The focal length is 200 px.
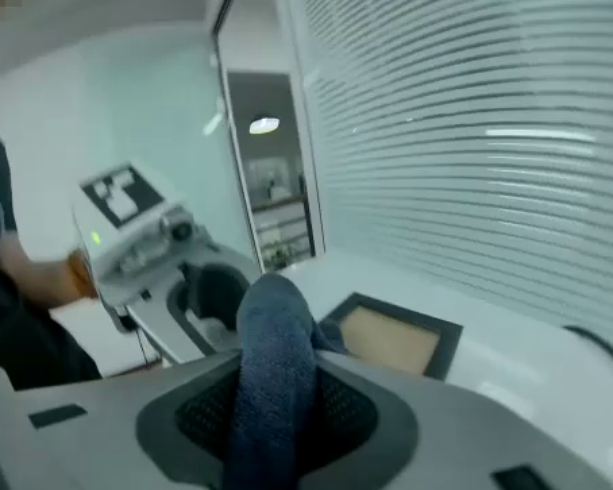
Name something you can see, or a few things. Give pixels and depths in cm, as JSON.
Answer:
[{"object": "cloth", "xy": [270, 384], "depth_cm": 6.7}]

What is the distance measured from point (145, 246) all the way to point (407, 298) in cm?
26.7

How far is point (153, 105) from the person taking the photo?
0.986 meters

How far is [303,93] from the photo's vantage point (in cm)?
56.7

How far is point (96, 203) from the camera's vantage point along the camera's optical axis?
99mm

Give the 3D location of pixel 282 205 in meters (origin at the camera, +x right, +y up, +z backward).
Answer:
(-0.252, 0.427, -2.176)

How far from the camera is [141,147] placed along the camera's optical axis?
1.001 m

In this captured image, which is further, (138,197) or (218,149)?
(218,149)

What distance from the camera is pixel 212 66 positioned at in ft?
3.749

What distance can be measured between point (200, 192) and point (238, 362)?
4.778 ft

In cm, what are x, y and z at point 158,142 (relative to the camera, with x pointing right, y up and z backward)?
(-95.4, 69.2, -105.9)

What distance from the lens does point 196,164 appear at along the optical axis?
48.54 inches

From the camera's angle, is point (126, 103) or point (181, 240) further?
point (126, 103)

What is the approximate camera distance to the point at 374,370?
0.073 meters

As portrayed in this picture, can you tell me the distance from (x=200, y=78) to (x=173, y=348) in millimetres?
1758

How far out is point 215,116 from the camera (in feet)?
4.073

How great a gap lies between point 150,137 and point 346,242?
4.554 feet

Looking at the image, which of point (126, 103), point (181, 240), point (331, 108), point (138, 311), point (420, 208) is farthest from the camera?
point (126, 103)
